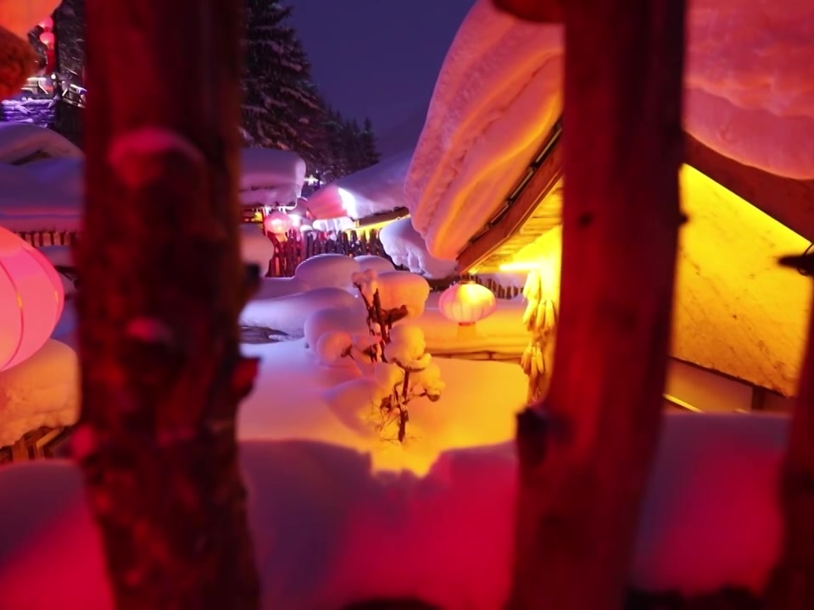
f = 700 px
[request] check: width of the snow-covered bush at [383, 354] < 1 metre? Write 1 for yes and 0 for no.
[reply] 1
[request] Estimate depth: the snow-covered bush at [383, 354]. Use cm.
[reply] That's 415 centimetres.
